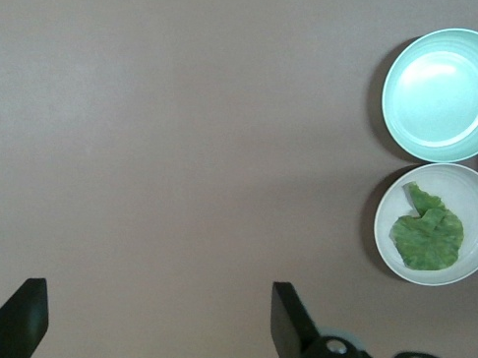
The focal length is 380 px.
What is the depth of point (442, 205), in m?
0.601
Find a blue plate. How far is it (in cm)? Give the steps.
Pixel: (440, 86)
Edges: (438, 30), (438, 161)
Span in the image = 161 - 30 = 131 px
Real span: about 19.4 cm
Depth = focal length * real span / span in the image = 380 * 19.4 / 131 = 56.3 cm
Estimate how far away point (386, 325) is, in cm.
63.6
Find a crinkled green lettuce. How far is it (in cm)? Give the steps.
Pixel: (429, 238)
Edges: (416, 269), (440, 198)
Span in the image = sqrt((440 - 416)^2 + (269 - 198)^2) = 75 px
Real span: about 12.1 cm
Depth = focal length * real span / span in the image = 380 * 12.1 / 75 = 61.3 cm
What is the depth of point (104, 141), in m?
0.602
